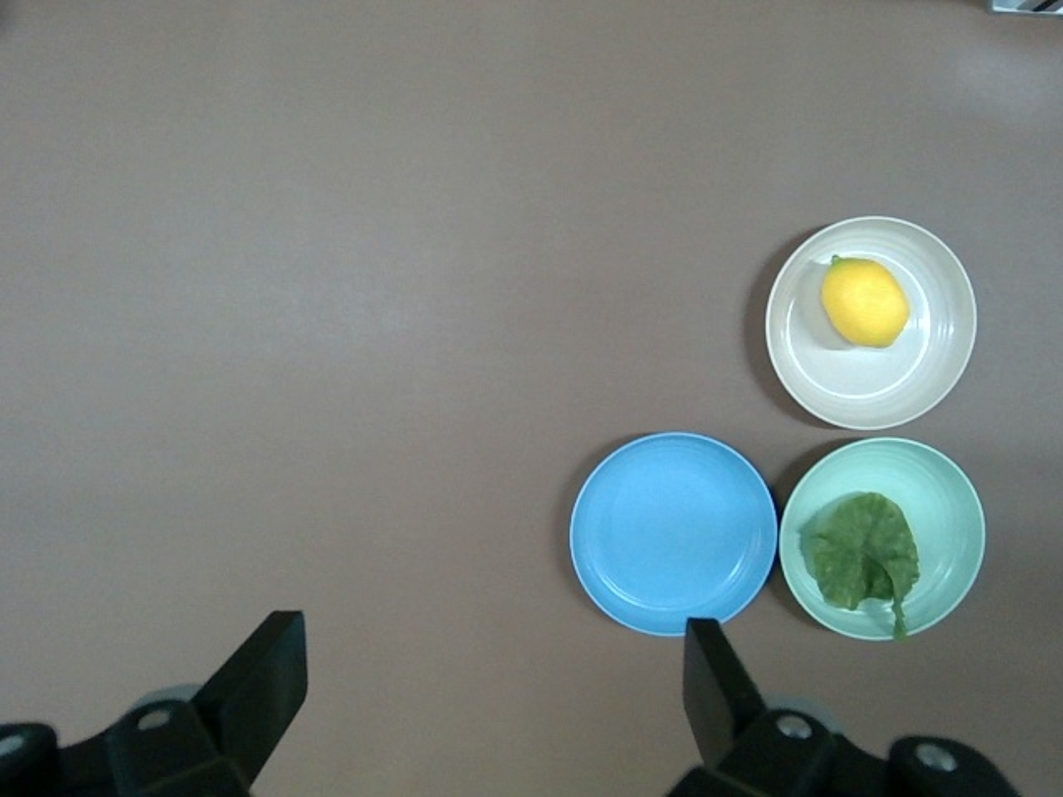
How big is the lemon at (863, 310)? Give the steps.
Physical span ≈ 7.6 cm
Edge pixels: (859, 343), (871, 259)
Apparent span = √((871 − 859)² + (343 − 259)²) = 85 px
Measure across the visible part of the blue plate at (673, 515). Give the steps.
Physical span ≈ 20.0 cm
Edge pixels: (575, 563), (771, 501)
Apparent span = √((771 − 575)² + (563 − 501)²) = 206 px
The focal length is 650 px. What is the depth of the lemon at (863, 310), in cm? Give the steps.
Depth = focal length × physical span / apparent span = 650 × 7.6 / 85 = 58.1 cm
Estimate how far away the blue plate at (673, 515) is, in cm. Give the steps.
Depth = focal length × physical span / apparent span = 650 × 20.0 / 206 = 63.1 cm
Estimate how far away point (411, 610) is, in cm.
64.2
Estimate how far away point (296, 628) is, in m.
0.146
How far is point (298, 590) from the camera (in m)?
0.641
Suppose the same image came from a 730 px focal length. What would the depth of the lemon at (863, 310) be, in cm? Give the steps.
Depth = focal length × physical span / apparent span = 730 × 7.6 / 85 = 65.3 cm
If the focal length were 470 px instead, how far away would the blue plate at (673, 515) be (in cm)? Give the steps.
Depth = focal length × physical span / apparent span = 470 × 20.0 / 206 = 45.6 cm
